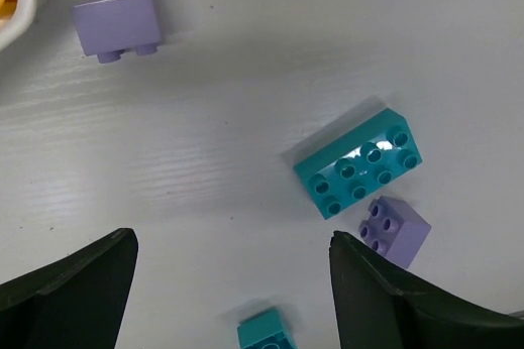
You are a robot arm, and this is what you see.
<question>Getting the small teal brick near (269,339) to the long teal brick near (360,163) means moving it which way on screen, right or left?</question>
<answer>right</answer>
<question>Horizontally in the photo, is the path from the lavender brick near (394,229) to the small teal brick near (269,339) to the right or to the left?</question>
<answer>left</answer>
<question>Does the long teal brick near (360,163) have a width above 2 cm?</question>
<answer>yes</answer>
